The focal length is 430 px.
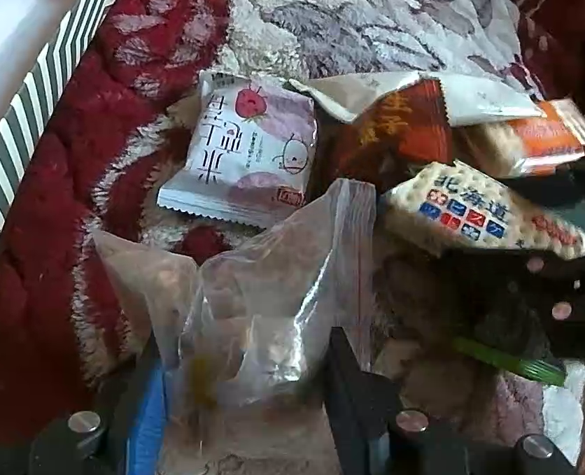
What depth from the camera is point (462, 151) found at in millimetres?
238

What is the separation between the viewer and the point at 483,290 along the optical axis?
17.6 cm

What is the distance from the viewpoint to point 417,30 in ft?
0.991

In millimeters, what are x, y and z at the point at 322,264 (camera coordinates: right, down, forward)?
(9, 8, 124)

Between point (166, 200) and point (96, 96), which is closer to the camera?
point (166, 200)

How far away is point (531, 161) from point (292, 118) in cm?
14.7

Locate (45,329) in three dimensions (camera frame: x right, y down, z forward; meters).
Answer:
(-0.097, 0.037, 0.147)

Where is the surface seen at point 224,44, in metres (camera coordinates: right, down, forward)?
(-0.035, -0.104, 0.213)

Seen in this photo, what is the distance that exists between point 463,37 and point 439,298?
0.265 m

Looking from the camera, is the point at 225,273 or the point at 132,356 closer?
the point at 225,273

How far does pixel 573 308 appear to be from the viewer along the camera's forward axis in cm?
13.3

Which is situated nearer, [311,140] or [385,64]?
[311,140]

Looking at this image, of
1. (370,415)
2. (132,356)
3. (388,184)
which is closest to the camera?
(370,415)

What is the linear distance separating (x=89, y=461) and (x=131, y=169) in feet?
0.465

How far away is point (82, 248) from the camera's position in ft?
0.543

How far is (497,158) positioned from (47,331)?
241 mm

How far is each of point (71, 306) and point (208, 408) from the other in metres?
0.081

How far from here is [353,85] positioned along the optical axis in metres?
0.209

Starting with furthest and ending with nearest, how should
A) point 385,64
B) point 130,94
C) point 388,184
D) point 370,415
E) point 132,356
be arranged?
point 385,64, point 130,94, point 388,184, point 132,356, point 370,415

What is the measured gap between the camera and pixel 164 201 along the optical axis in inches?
6.53

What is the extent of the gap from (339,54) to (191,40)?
3.31 inches

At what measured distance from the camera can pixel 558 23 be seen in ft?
1.364

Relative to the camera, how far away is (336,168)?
179 millimetres
